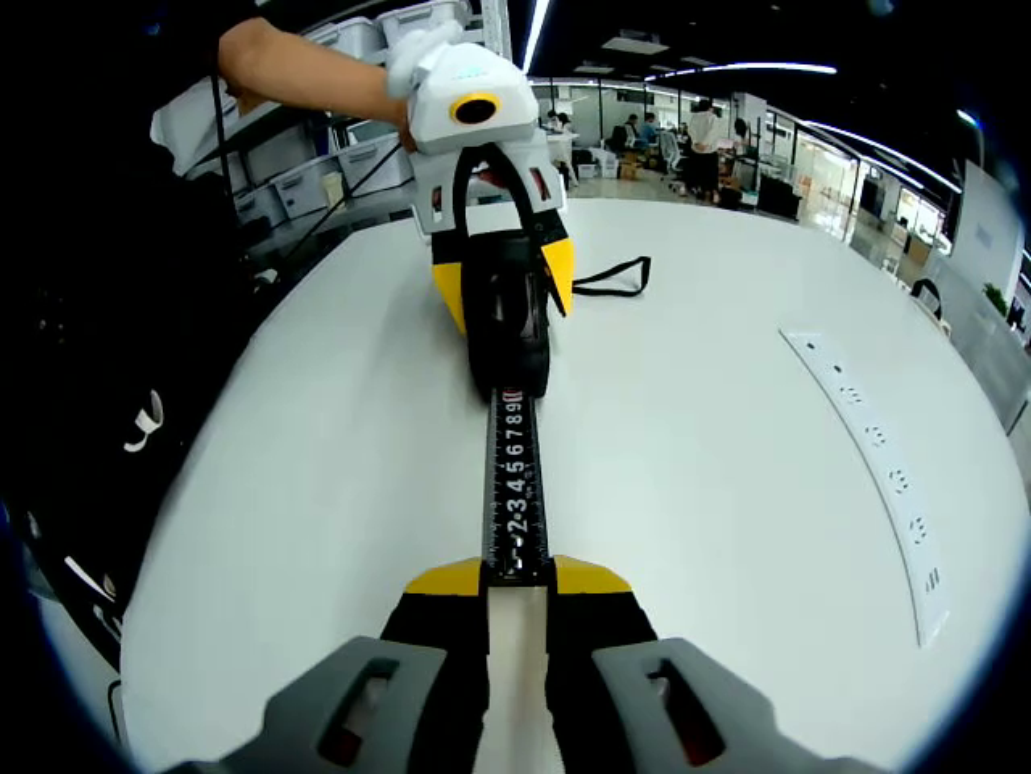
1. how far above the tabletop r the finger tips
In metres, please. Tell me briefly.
The tips are 0.015 meters up.
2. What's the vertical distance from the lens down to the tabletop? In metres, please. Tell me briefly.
It's 0.148 meters up.
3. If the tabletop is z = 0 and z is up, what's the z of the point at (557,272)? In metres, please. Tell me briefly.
Its height is 0.056 meters.
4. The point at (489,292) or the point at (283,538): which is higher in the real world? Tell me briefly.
It's the point at (489,292).
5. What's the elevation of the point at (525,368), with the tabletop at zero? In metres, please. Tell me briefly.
Its height is 0.030 meters.
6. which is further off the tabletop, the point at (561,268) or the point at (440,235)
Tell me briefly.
It's the point at (440,235).
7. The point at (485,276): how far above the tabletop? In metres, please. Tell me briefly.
Its height is 0.074 meters.
